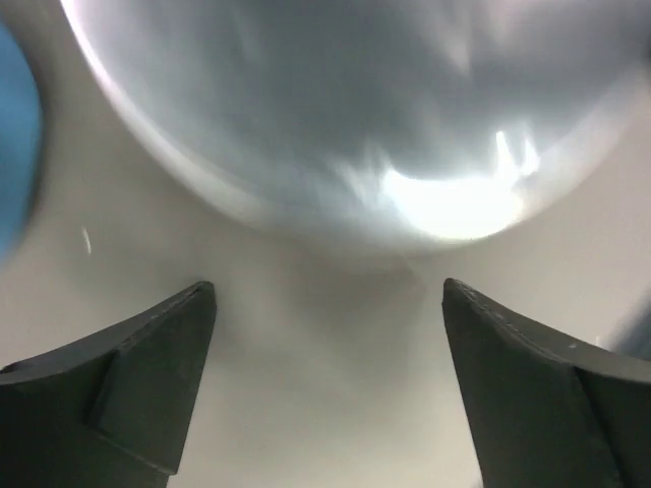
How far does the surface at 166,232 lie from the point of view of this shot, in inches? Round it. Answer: 6 inches
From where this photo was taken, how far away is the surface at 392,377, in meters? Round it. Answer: 0.16 meters
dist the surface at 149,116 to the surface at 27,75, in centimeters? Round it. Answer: 3 centimeters
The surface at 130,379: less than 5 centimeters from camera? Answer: no
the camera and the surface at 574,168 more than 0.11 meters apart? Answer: yes
